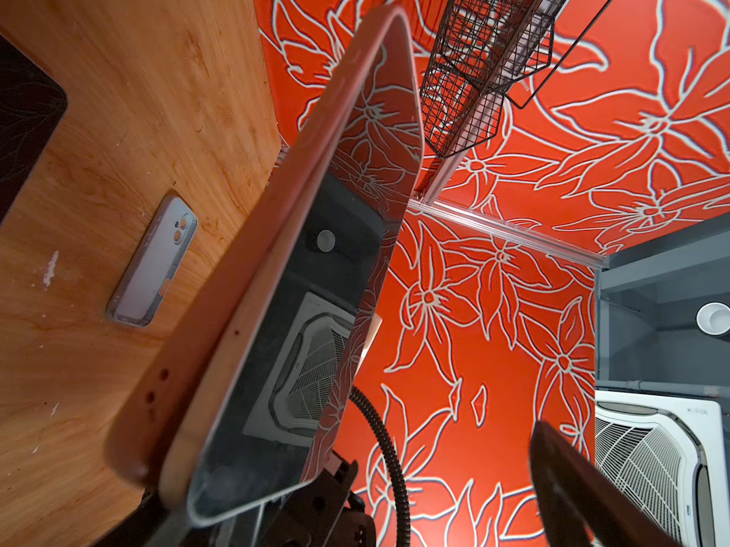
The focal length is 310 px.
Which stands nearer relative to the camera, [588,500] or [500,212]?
[588,500]

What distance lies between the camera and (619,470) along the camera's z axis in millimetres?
1727

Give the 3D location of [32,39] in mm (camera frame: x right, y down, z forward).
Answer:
(-216, -143, 209)

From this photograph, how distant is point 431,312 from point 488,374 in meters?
0.197

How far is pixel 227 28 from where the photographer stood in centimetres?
40.5

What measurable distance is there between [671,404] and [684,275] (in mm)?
1043

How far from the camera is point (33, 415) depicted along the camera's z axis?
0.975ft

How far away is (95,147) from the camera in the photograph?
275 millimetres

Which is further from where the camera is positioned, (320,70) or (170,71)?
(320,70)

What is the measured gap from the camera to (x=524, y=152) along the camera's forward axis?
0.588 meters

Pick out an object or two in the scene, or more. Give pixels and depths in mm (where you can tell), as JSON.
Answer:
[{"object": "pink phone case", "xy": [222, 307]}, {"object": "pale blue phone case", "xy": [153, 265], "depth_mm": 392}]

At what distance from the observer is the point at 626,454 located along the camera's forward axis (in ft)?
5.619

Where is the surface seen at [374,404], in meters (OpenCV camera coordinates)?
(0.025, 0.276, 0.706)

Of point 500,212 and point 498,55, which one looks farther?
point 500,212

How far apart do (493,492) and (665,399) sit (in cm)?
163.8

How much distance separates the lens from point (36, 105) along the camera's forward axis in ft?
0.699

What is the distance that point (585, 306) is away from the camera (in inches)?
32.51

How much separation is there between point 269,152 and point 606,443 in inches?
94.43
